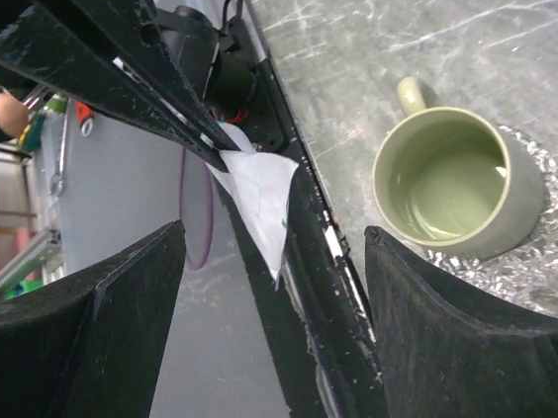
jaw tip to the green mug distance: 9.8 inches.
